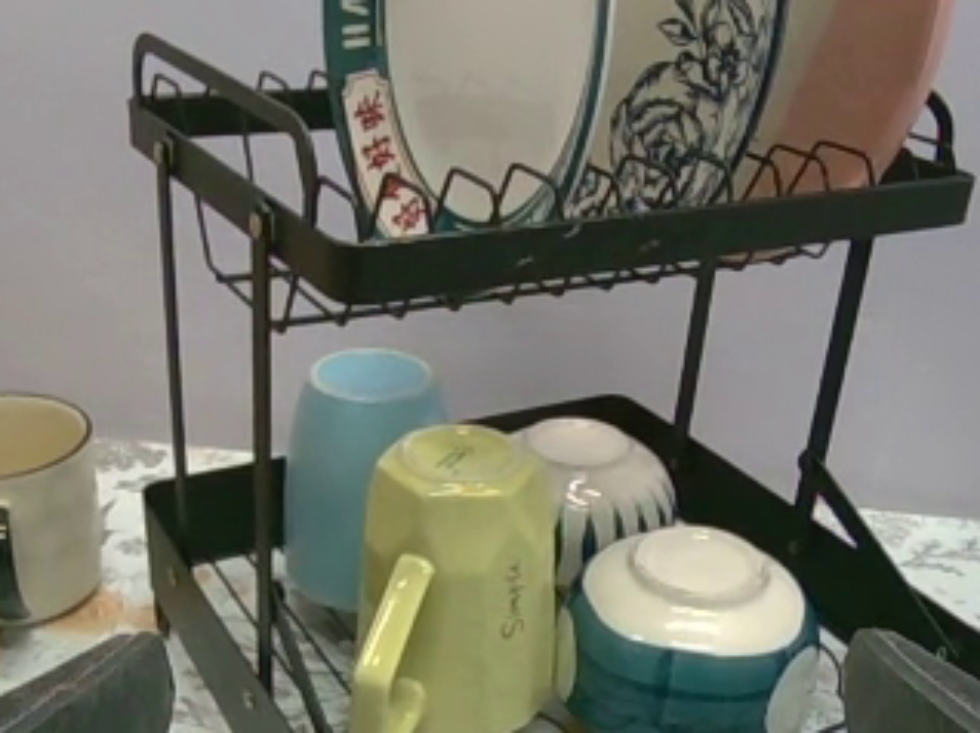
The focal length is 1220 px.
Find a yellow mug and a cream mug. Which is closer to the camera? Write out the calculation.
Yellow mug: pixel (454, 669), depth ~ 46.9 cm
Cream mug: pixel (29, 445), depth ~ 58.5 cm
Compare the depths: 46.9 < 58.5
Closer to the camera: yellow mug
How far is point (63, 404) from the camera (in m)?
0.60
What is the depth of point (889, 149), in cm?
43.0
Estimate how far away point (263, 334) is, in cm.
38.2
